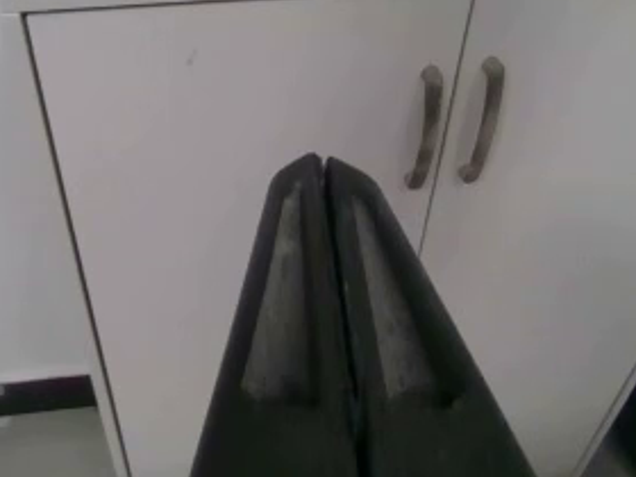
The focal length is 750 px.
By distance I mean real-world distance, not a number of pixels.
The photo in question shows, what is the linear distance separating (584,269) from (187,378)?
37.5 cm

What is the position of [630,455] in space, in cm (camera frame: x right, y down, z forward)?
(46.0, 32.1, 113.3)

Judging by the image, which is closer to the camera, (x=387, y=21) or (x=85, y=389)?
(x=387, y=21)

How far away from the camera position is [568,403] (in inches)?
34.41

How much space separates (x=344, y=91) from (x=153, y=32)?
130 millimetres

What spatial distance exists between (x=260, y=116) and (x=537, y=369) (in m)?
0.480

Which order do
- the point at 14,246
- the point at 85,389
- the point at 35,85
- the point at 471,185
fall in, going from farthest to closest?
1. the point at 85,389
2. the point at 14,246
3. the point at 471,185
4. the point at 35,85

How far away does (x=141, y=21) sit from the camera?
39.9 centimetres

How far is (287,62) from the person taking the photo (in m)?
0.444

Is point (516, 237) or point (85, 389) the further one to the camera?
point (85, 389)

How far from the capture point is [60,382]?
102.9 cm

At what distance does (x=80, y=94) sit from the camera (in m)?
0.421

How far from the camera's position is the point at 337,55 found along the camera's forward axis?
450 mm

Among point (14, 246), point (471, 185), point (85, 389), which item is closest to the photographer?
point (471, 185)

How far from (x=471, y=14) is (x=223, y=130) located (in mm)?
170

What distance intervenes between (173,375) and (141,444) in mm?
107

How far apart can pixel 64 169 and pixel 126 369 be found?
241 millimetres

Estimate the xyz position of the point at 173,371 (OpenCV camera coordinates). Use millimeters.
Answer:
(-131, 120, 660)

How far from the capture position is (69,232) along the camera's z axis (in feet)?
1.632

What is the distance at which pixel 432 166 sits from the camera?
0.547 m

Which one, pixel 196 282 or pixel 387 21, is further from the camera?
pixel 196 282

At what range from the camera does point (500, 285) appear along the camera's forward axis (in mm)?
681

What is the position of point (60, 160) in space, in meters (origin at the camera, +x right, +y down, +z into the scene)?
(-0.164, -0.050, 0.454)
